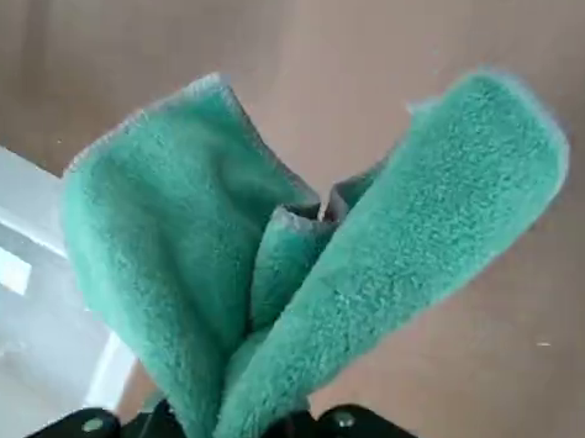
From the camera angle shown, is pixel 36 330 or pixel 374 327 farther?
pixel 36 330

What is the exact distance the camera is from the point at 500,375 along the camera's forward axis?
36.1 cm

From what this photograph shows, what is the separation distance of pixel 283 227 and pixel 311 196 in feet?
0.095

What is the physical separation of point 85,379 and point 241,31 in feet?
1.084

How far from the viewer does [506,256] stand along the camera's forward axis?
0.333 metres

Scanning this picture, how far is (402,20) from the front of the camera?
11.76 inches

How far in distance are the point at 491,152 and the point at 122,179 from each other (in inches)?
3.56

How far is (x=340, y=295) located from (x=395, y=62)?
0.236 m

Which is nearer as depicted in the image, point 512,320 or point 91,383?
point 512,320

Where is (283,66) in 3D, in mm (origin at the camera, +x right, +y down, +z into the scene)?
(-7, -105, 322)

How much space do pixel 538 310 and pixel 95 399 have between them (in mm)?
330

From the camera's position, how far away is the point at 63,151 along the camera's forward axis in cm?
37.6

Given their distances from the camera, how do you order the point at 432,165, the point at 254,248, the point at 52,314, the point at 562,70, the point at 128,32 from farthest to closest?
1. the point at 52,314
2. the point at 128,32
3. the point at 562,70
4. the point at 254,248
5. the point at 432,165

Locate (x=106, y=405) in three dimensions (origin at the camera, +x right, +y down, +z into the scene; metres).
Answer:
(-0.144, 0.144, 0.367)

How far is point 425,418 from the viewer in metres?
0.385

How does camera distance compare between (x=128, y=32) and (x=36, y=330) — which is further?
(x=36, y=330)

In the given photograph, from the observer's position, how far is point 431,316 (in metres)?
0.358

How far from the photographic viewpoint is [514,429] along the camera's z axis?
372mm

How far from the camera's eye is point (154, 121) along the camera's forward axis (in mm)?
131

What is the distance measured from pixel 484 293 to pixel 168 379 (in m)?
0.280

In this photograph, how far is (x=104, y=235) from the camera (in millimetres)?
117

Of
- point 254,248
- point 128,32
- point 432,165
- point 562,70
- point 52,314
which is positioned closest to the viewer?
point 432,165

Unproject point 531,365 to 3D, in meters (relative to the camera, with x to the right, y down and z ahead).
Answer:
(0.169, 0.104, 0.354)
